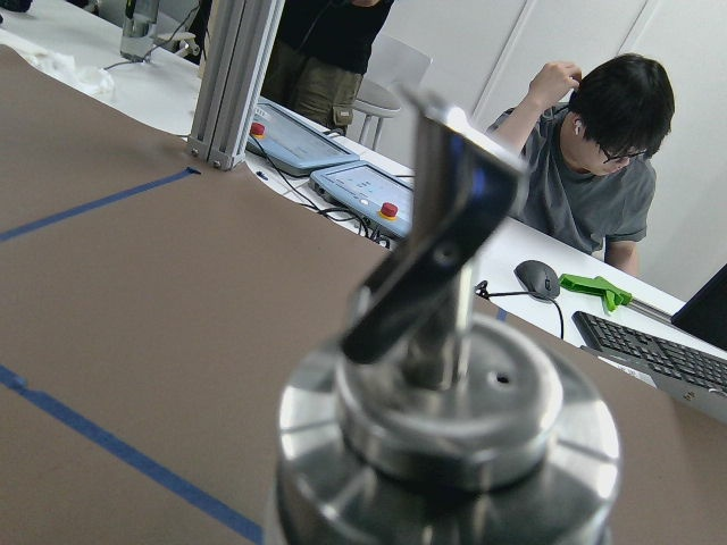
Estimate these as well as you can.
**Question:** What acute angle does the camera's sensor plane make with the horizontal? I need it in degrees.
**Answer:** 61°.

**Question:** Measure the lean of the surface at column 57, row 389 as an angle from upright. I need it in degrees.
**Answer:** 90°.

